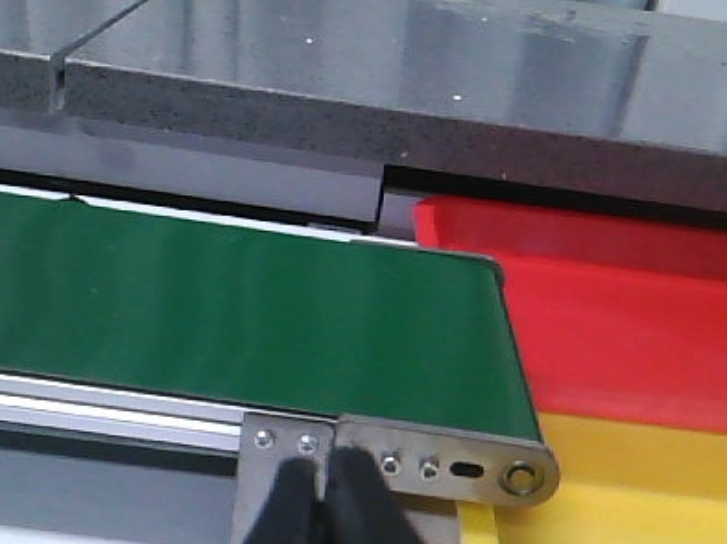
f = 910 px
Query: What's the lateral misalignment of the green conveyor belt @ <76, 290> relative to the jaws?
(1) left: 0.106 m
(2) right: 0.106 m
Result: 1
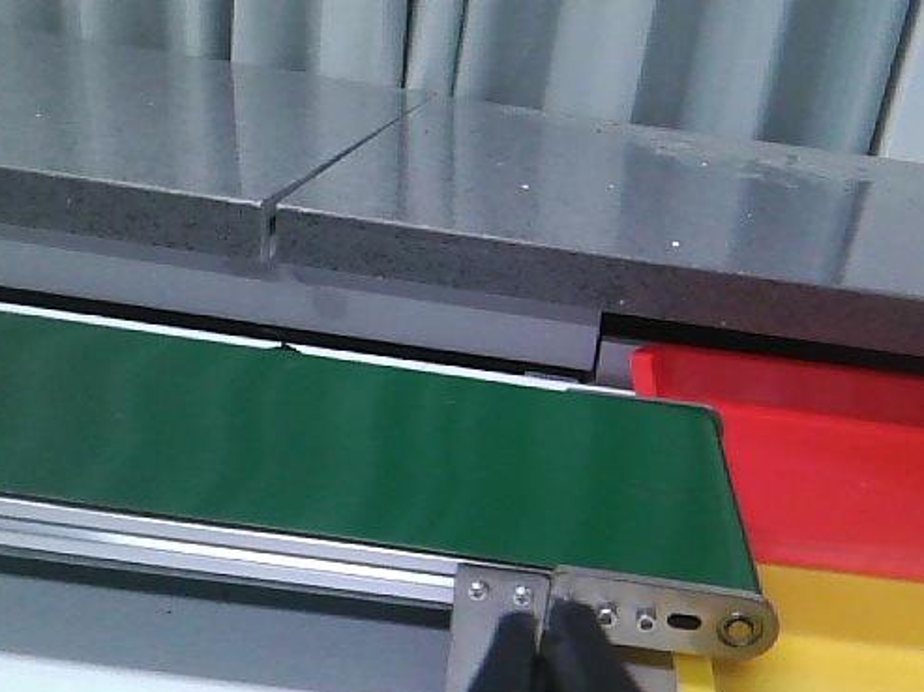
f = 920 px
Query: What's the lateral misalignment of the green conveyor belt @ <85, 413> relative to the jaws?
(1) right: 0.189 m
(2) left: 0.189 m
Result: 2
